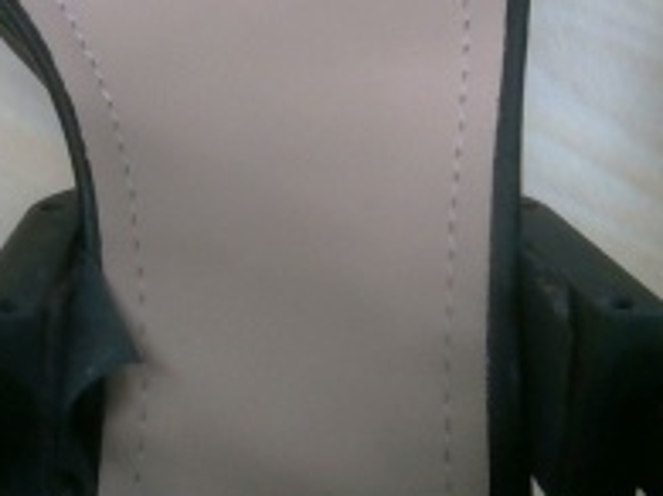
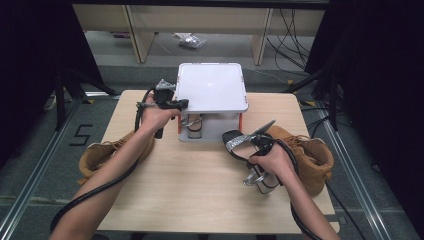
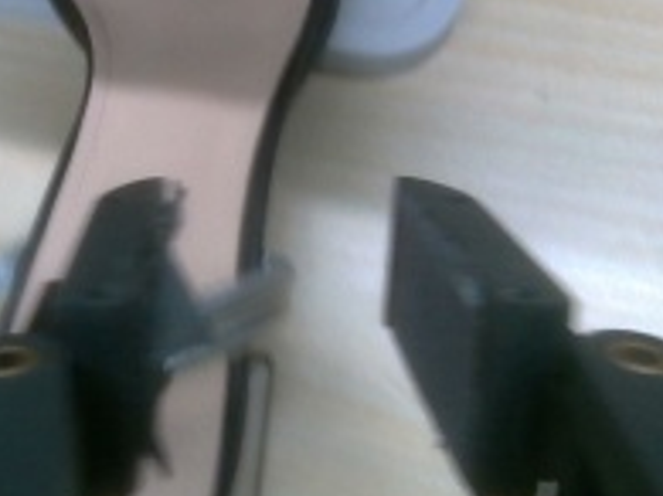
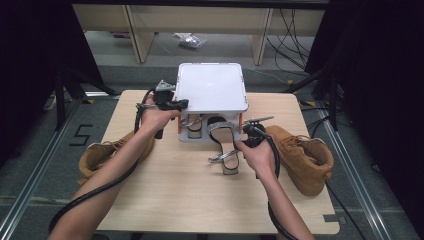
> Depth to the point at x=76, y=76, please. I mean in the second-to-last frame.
The point at x=76, y=76 has a depth from the camera of 20.8 centimeters.
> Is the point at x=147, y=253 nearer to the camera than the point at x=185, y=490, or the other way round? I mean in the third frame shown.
Looking at the point at x=185, y=490 and the point at x=147, y=253, the camera sits closer to the point at x=147, y=253.
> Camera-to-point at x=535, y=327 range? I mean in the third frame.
Seen from the camera, the point at x=535, y=327 lies at a depth of 7.8 centimeters.
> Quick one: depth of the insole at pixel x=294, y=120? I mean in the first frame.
The distance from the camera to the insole at pixel x=294, y=120 is 7.9 centimeters.
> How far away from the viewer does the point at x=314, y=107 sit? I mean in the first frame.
The distance between the lens and the point at x=314, y=107 is 7.9 centimeters.
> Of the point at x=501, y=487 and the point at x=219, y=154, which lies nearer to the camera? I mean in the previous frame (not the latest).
Measured from the camera, the closer of the point at x=501, y=487 and the point at x=219, y=154 is the point at x=501, y=487.
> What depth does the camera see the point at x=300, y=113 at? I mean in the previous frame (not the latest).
The distance between the lens and the point at x=300, y=113 is 20.4 centimeters.
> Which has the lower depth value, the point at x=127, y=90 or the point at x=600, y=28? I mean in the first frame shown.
Measured from the camera, the closer of the point at x=127, y=90 and the point at x=600, y=28 is the point at x=127, y=90.
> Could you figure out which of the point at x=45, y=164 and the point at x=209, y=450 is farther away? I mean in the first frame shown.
Between the point at x=45, y=164 and the point at x=209, y=450, the object deeper in the scene is the point at x=45, y=164.
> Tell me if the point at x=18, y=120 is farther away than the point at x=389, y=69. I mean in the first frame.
yes
